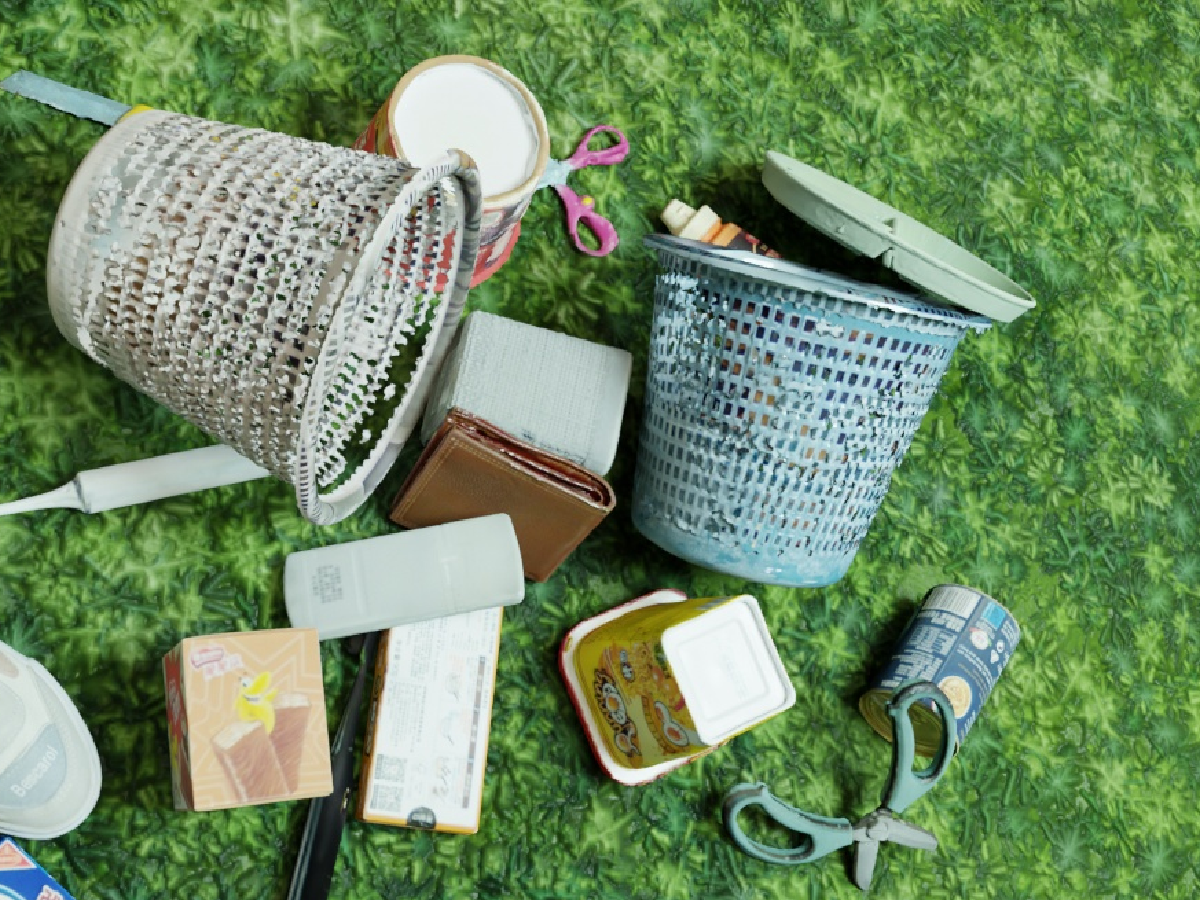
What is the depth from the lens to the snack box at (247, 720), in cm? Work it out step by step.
Edge pixels: (247, 632), (247, 805)
Actual size across the line of sight ≈ 10.1 cm
Size in the image = 805 - 632 = 173 px
Focal length ≈ 1260 px
Depth = focal length × actual size / size in the image = 1260 × 10.1 / 173 = 73.6 cm
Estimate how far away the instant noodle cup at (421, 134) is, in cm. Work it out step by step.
Edge pixels: (390, 93), (517, 241)
Actual size across the line of sight ≈ 13.2 cm
Size in the image = √((517 - 390)² + (241 - 93)²) = 195 px
Depth = focal length × actual size / size in the image = 1260 × 13.2 / 195 = 85.3 cm
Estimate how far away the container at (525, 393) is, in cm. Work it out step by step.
Edge pixels: (440, 373), (624, 410)
Actual size across the line of sight ≈ 12.6 cm
Size in the image = √((624 - 440)² + (410 - 373)²) = 188 px
Depth = focal length × actual size / size in the image = 1260 × 12.6 / 188 = 84.4 cm
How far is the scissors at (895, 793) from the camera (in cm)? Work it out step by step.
Edge pixels: (734, 844), (954, 715)
Actual size across the line of sight ≈ 17.5 cm
Size in the image = √((954 - 734)² + (844 - 715)²) = 255 px
Depth = focal length × actual size / size in the image = 1260 × 17.5 / 255 = 86.5 cm
